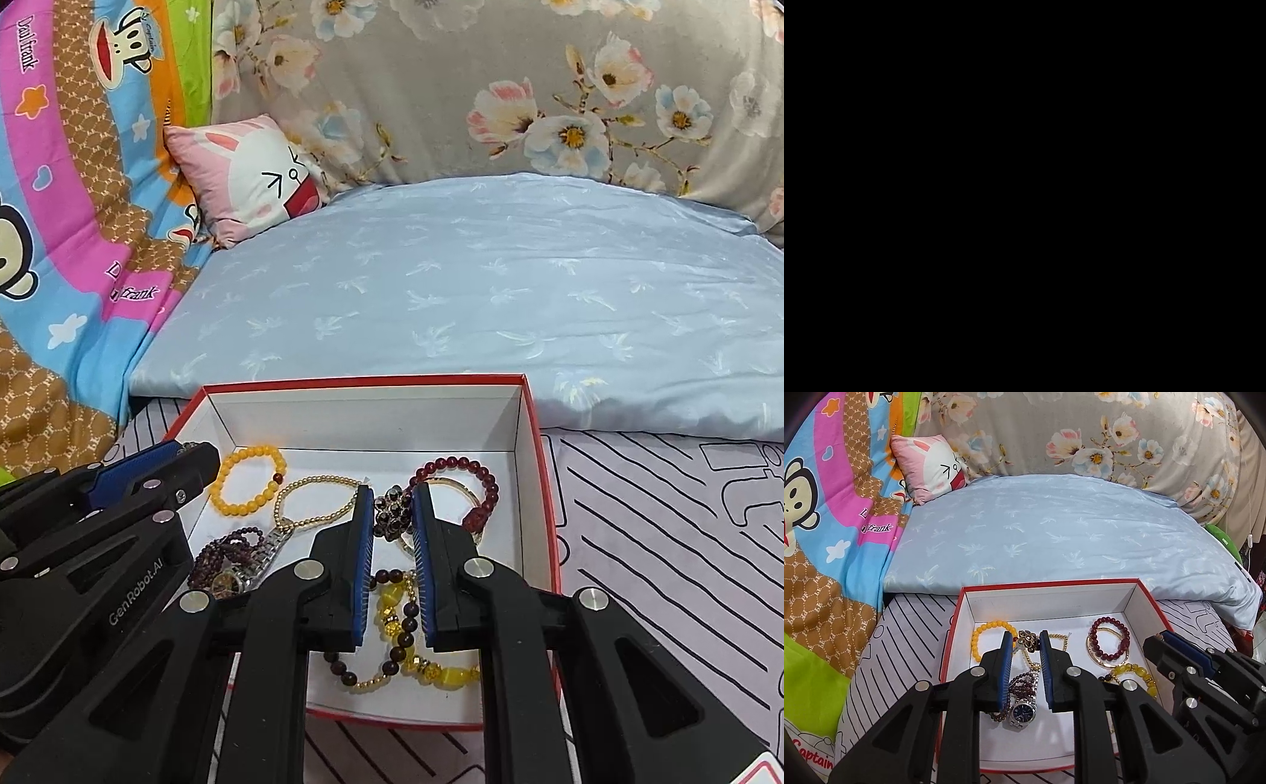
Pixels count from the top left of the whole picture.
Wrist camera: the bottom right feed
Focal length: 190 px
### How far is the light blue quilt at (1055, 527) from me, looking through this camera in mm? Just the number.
393

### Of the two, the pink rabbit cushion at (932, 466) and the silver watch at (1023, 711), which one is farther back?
pink rabbit cushion

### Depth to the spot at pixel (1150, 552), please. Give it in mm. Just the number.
334

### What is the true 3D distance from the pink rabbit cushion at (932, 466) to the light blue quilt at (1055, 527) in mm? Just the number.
594

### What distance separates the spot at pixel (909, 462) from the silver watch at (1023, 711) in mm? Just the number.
832

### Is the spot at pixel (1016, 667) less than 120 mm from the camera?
No

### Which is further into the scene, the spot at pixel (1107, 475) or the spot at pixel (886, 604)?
spot at pixel (1107, 475)

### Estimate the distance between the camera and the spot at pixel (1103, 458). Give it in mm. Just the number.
728

